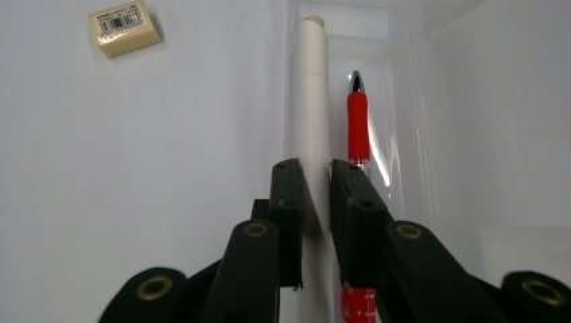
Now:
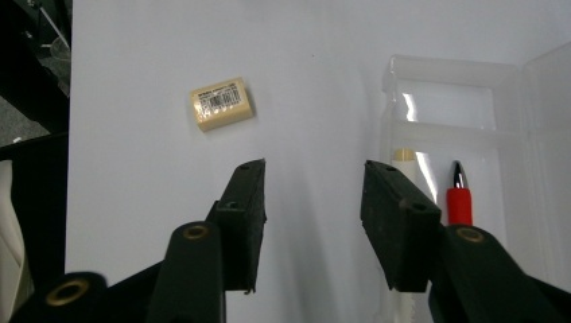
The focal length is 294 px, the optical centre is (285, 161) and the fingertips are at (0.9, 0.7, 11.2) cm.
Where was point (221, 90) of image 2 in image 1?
[122, 12]
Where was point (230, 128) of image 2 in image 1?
[137, 52]
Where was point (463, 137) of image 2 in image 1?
[360, 48]
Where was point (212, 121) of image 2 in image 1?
[115, 45]
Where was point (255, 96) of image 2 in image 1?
[160, 16]
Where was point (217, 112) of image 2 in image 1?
[119, 35]
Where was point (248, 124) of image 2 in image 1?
[156, 48]
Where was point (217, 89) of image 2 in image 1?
[117, 11]
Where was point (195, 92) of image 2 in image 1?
[94, 14]
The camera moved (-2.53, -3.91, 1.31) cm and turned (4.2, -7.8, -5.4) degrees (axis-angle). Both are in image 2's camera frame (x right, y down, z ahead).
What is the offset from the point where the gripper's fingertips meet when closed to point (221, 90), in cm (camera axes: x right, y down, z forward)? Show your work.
Match in image 1: (122, 12)
Lens distortion: small
With the camera's turn undone = (122, 12) rotated by (-4.2, 7.8, 5.4) degrees = (187, 34)
Shift in y = 34 - 90 = -56 px
Pixels from centre = 34 - 161 = -127 px
Depth = (focal length × move down - pixels from centre × move ahead) / shift = (294 × (-3.91) - (-127) × 1.31) / (-56) = (-1149.54 - (-166.37)) / (-56) = -983.17 / (-56) = 17.6 cm
Right of the camera = (x - centre x) × depth / focal length = (221 - 285) × 17.6 / 294 = -3.8 cm
Down from the camera = (y - centre y) × depth / focal length = (90 - 161) × 17.6 / 294 = -4.3 cm
Offset = (right, down, depth) - fingertips = (-3.8, -4.3, 17.6) - (0.9, 0.7, 11.2) = (-4.7, -5.0, 6.4) cm
Between the fingers? no
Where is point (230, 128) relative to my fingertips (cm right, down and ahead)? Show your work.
Match in image 1: (137, 52)
Lens distortion: small
With the camera's turn undone = (137, 52) rotated by (-4.2, 7.8, 5.4) degrees = (196, 70)
Shift in y = 70 - 128 = -58 px
Pixels from centre = 70 - 161 = -91 px
Depth = (focal length × move down - pixels from centre × move ahead) / shift = (294 × (-3.91) - (-91) × 1.31) / (-58) = (-1149.54 - (-119.21)) / (-58) = -1030.33 / (-58) = 17.8 cm
Right of the camera = (x - centre x) × depth / focal length = (230 - 285) × 17.8 / 294 = -3.3 cm
Down from the camera = (y - centre y) × depth / focal length = (128 - 161) × 17.8 / 294 = -2.0 cm
Offset = (right, down, depth) - fingertips = (-3.3, -2.0, 17.8) - (0.9, 0.7, 11.2) = (-4.2, -2.7, 6.6) cm
Between the fingers? no
